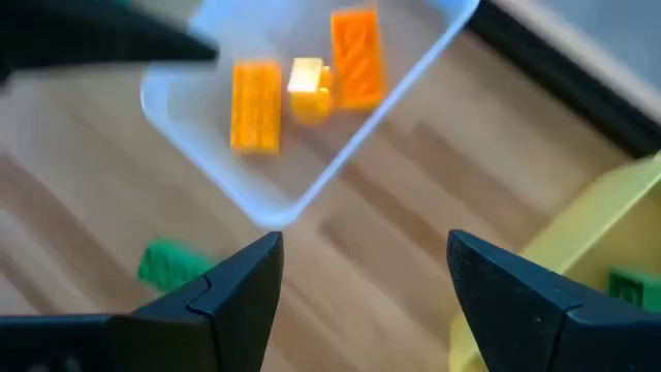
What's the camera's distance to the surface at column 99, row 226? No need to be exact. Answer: 286 mm
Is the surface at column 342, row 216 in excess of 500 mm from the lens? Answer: nope
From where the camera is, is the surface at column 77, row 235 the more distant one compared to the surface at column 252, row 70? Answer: yep
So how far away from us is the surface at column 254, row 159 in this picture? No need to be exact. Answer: 266 mm
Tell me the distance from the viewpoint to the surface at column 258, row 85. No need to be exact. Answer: 240 mm
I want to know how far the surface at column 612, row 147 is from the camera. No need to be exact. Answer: 228 mm
